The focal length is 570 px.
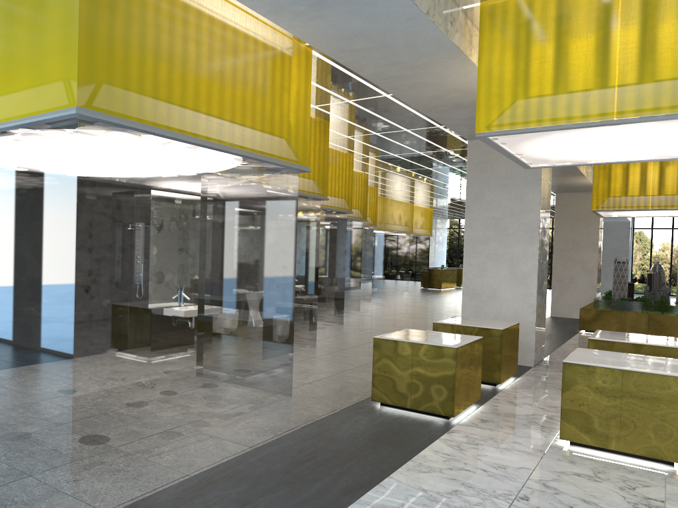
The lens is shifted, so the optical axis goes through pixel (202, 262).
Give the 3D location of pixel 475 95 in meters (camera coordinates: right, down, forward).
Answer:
(4.86, -2.96, 10.02)

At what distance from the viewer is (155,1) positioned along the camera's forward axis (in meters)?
6.68

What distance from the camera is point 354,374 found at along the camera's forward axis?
1162 cm

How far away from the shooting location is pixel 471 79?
30.0 ft

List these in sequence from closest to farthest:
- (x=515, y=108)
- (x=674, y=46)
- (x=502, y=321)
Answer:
(x=674, y=46)
(x=515, y=108)
(x=502, y=321)

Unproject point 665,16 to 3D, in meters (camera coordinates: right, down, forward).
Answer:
(5.25, -2.78, 6.38)

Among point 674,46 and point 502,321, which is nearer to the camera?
point 674,46

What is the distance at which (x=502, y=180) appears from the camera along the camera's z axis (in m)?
13.4

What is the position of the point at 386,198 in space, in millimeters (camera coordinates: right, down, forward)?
(11071, -3866, 33838)

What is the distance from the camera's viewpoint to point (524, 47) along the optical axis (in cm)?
727

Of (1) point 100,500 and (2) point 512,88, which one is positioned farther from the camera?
(2) point 512,88

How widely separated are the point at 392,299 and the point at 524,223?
18.6 m

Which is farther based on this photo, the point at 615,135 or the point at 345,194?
the point at 345,194

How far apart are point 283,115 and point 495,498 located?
594cm

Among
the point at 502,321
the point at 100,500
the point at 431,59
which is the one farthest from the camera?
the point at 502,321

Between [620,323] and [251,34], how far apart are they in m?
17.5

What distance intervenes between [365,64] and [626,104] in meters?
3.35

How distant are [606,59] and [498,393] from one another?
19.9 ft

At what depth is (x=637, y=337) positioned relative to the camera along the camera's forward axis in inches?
394

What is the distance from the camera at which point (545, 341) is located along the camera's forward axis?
56.0 ft

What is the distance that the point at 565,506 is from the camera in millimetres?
5723

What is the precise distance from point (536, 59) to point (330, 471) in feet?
18.9

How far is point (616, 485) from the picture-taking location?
6.28 meters
